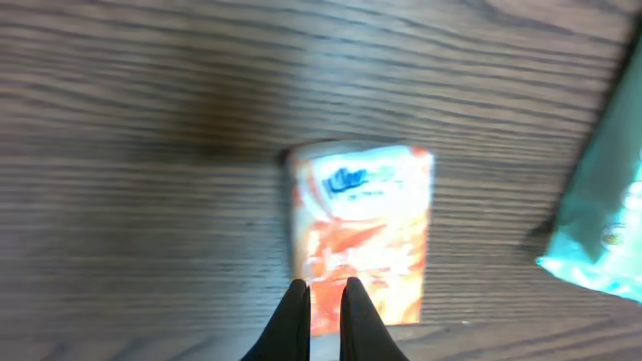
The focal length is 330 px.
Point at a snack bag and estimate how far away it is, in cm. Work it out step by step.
Pixel: (362, 181)
Endpoints: (293, 239), (427, 234)
Size in pixels = √((427 − 293)² + (239 − 234)²) = 134 px
Physical size ≈ 5.7 cm
Depth = focal length × physical size ÷ size in pixels = 330 × 5.7 ÷ 134 = 14.0 cm
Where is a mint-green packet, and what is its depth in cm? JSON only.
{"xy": [592, 257], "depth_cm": 14.2}
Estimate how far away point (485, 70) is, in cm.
13.8
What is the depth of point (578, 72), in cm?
14.5
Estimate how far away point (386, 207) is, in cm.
13.1
